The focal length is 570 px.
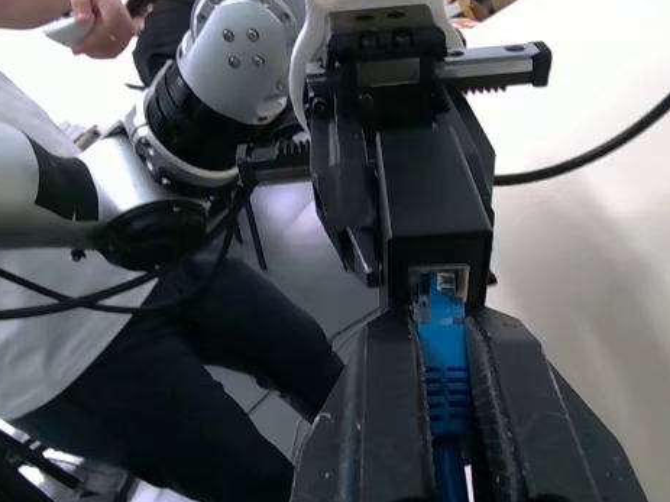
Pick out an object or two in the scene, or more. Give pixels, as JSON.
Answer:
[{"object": "thin bright blue Ethernet cable", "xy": [443, 378]}]

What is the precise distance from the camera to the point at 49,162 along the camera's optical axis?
304 mm

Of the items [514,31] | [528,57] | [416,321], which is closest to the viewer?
[416,321]

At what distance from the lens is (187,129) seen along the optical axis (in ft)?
0.95

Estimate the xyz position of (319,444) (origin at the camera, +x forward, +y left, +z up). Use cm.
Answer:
(6.6, 0.2, -2.3)

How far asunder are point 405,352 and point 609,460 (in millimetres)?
27

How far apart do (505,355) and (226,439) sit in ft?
2.60

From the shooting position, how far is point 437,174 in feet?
0.37

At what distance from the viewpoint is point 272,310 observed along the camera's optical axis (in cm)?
89.0

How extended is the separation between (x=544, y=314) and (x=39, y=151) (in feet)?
0.87

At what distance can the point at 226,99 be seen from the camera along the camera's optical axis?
0.892ft

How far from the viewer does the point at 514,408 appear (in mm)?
64

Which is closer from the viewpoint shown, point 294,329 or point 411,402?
point 411,402

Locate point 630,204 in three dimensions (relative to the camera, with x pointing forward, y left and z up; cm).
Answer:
(27.5, -14.8, 2.3)

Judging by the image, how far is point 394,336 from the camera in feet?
0.25

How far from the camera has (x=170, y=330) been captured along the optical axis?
79.8 centimetres

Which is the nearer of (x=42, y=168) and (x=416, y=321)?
(x=416, y=321)
